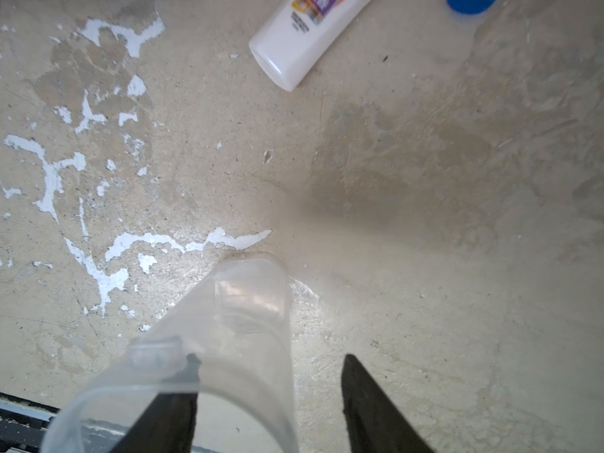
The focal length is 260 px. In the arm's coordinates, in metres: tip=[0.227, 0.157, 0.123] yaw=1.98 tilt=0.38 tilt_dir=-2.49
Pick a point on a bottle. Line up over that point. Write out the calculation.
Bottle: pixel (296, 34)
Going straight down, the gripper lands at: (282, 279)
Offset right in the image ≈ 0.008 m
Offset up in the image ≈ 0.154 m
Image right, in the arm's axes = (cos(yaw), sin(yaw)) = (cos(1.98), sin(1.98)) = (-0.398, 0.917)
Image up, in the arm's axes = (-sin(yaw), cos(yaw)) = (-0.917, -0.398)
Move = offset right · image right + offset up · image up = 0.008 · (-0.398, 0.917) + 0.154 · (-0.917, -0.398) = (-0.144, -0.054) m
Goal = tip + move = (0.227, 0.157) + (-0.144, -0.054) = (0.083, 0.103) m
Distance to move = √((-0.144)² + (-0.054)²) = 0.154 m
Already lined up (within 0.02 m)? 0.154 ≥ 0.02, so no
